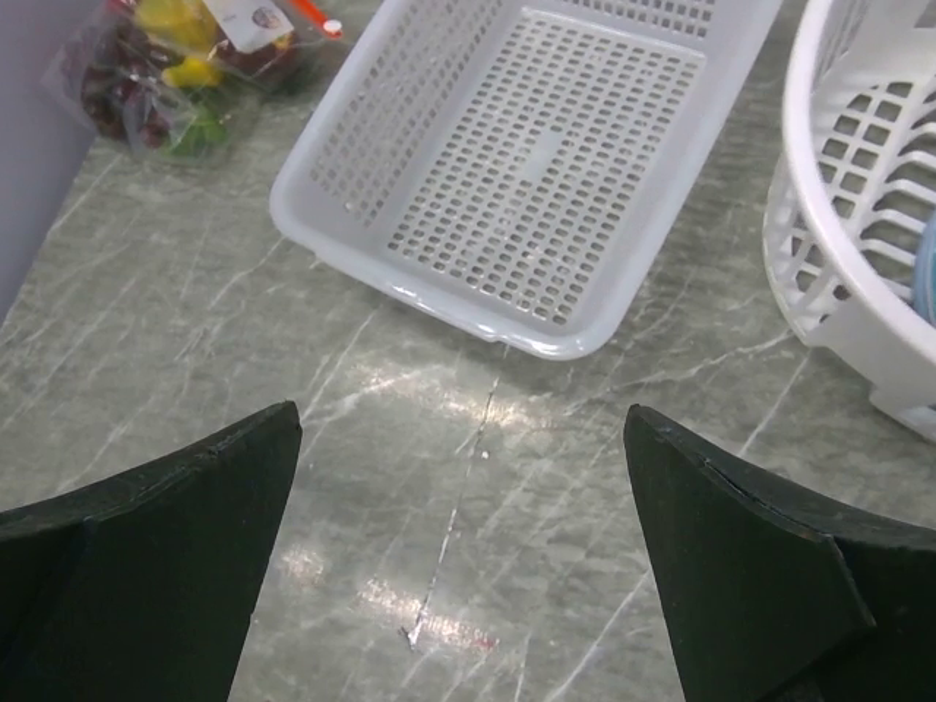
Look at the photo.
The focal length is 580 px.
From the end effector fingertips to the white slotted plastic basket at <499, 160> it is 39.6 cm.
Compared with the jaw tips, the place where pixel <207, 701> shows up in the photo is lower.
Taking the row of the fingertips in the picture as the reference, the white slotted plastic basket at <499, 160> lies above it.
